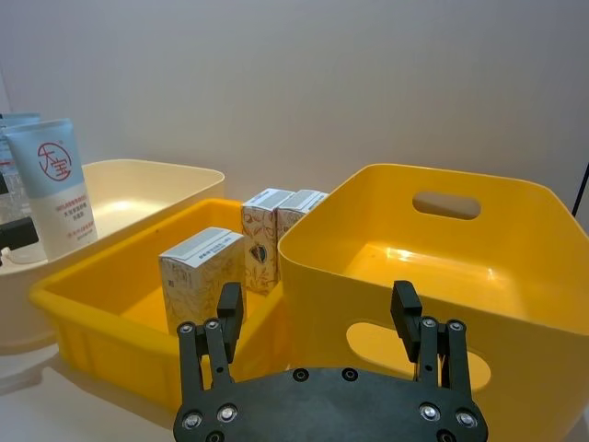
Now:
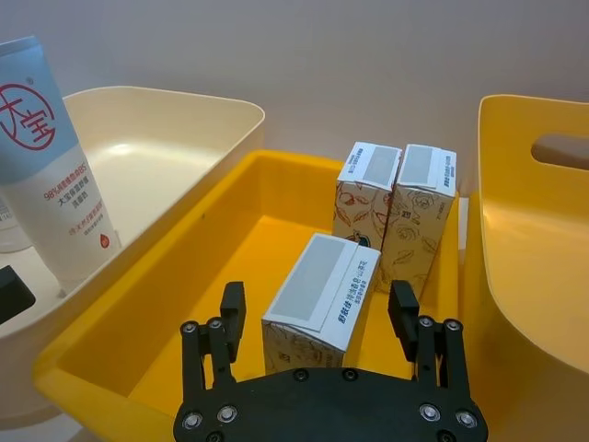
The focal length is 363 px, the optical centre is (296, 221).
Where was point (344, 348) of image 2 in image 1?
[196, 267]
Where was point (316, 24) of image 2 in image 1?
[261, 118]
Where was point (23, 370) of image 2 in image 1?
[21, 303]
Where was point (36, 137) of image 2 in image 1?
[58, 173]
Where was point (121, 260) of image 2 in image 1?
[95, 246]
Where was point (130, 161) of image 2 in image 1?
[126, 213]
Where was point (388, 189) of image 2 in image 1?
[271, 210]
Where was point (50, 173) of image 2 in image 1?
[62, 195]
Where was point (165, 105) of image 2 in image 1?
[157, 173]
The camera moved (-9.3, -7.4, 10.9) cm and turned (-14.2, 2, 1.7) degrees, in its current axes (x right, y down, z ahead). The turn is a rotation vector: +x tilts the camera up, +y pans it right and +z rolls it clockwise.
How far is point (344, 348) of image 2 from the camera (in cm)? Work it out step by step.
Same point in image 1: (196, 267)
Lens distortion: small
Without the rotation = (196, 267) rotated by (14.2, -2, -1.7) degrees = (182, 180)
Parallax in y = 180 - 348 = -168 px
Pixels from centre = 180 - 221 = -41 px
Depth = (focal length × move down - pixels from centre × move ahead) / parallax = (363 × (-7.4) - (-41) × 10.9) / (-168) = (-2686.2 - (-446.9)) / (-168) = -2239.3 / (-168) = 13.3 cm
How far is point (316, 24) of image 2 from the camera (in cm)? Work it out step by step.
Same point in image 1: (261, 118)
Lens distortion: small
Without the rotation = (261, 118) rotated by (14.2, -2, -1.7) degrees = (239, 12)
Parallax in x = 239 - 316 = -77 px
Pixels from centre = 239 - 296 = -57 px
Depth = (focal length × move right - pixels from centre × move ahead) / parallax = (363 × (-9.3) - (-57) × 10.9) / (-77) = (-3375.9 - (-621.3)) / (-77) = -2754.6 / (-77) = 35.8 cm
